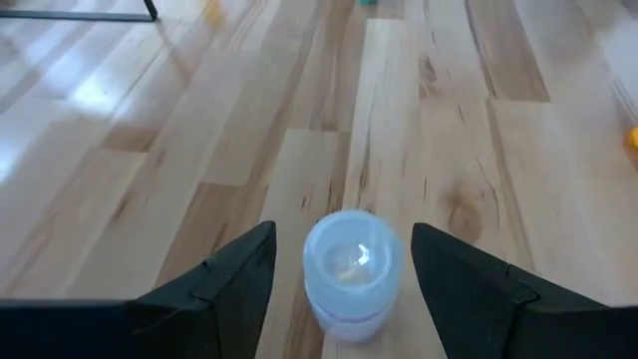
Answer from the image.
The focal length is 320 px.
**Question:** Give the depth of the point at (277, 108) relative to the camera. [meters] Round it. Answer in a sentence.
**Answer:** The distance between the lens and the point at (277, 108) is 0.23 meters.

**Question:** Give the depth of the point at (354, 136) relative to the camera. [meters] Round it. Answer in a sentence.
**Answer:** The distance between the lens and the point at (354, 136) is 0.21 meters.

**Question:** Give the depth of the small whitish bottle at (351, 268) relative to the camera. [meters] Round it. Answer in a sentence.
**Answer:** The distance between the lens and the small whitish bottle at (351, 268) is 0.10 meters.

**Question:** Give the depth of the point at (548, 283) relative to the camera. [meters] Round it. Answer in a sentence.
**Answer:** The distance between the lens and the point at (548, 283) is 0.07 meters.

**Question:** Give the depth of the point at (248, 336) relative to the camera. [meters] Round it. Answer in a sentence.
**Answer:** The distance between the lens and the point at (248, 336) is 0.08 meters.

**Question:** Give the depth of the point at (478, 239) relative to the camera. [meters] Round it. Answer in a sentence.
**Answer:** The distance between the lens and the point at (478, 239) is 0.16 meters.

